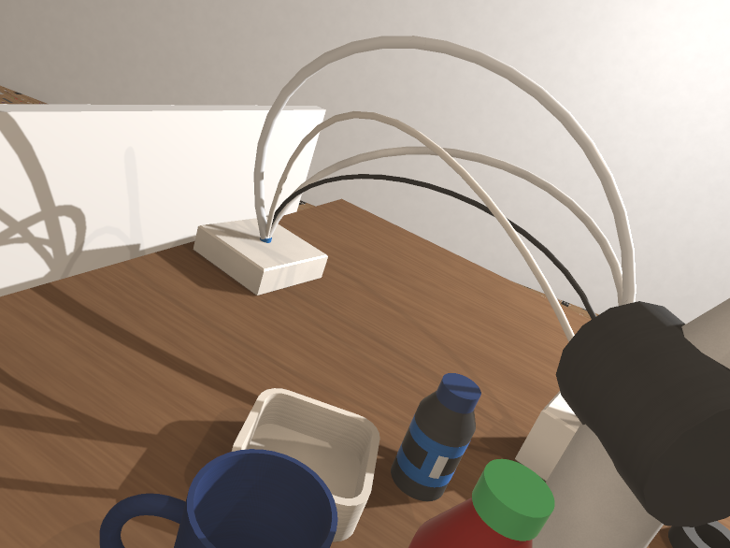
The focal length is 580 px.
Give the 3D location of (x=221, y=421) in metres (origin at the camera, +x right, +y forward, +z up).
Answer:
(-0.110, 0.448, -0.113)

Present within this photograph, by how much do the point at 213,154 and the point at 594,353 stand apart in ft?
2.097

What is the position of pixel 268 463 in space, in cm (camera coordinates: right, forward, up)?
(-5.2, 31.7, -10.3)

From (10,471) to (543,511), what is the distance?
12.29 inches

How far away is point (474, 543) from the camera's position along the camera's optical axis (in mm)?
232

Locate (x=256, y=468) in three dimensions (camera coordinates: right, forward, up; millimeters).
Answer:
(-59, 317, -106)

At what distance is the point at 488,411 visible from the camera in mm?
577

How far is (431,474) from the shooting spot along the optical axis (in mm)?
428

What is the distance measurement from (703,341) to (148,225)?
65.6cm

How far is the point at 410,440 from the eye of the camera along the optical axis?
17.06 inches

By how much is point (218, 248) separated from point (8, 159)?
0.701 ft

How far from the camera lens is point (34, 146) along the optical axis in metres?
0.556

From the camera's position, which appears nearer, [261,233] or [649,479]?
[649,479]

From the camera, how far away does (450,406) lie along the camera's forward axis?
414 millimetres

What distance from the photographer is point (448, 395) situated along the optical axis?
413mm

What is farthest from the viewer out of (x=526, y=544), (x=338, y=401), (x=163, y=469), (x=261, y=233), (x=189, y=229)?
(x=189, y=229)

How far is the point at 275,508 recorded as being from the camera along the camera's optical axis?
32.9cm

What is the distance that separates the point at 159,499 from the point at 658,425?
0.227 metres

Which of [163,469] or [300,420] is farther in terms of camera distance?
[300,420]

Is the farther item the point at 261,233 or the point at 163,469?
the point at 261,233

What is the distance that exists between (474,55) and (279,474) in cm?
35.8

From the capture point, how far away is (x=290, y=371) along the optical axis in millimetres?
531

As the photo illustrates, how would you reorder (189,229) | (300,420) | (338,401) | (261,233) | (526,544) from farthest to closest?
(189,229) → (261,233) → (338,401) → (300,420) → (526,544)
